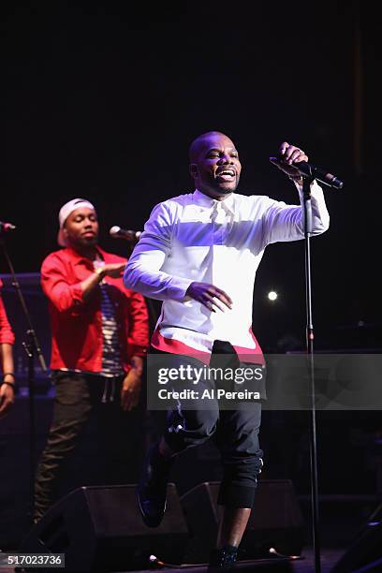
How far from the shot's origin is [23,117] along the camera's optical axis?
14.2 metres

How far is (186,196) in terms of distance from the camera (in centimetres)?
789

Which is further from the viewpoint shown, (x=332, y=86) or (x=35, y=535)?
(x=332, y=86)

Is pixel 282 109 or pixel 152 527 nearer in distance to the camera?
pixel 152 527

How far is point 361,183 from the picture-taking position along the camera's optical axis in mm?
13442

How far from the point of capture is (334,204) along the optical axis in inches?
527

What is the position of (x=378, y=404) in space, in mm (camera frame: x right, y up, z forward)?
(1294, -810, 11738)

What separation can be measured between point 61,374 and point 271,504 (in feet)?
5.38

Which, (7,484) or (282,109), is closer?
(7,484)

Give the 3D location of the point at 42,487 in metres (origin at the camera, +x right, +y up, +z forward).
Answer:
(-0.86, -1.16, 9.86)

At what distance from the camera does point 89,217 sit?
1100 cm

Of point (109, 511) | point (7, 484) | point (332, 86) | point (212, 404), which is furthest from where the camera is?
point (332, 86)

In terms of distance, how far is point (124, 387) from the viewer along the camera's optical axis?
10.4 m

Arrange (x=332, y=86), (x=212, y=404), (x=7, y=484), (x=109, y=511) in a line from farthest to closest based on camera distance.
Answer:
(x=332, y=86)
(x=7, y=484)
(x=109, y=511)
(x=212, y=404)

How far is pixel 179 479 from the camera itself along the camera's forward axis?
12203mm

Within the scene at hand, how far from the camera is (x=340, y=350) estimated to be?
1166cm

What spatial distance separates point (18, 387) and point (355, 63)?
13.0 feet

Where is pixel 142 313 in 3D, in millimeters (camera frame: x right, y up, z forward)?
(-311, -172, 10979)

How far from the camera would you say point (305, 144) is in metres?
14.1

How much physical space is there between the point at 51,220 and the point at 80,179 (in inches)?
17.0

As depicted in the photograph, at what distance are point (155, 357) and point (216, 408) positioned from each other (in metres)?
0.49

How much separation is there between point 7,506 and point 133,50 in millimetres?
4617

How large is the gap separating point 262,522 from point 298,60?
19.0 feet
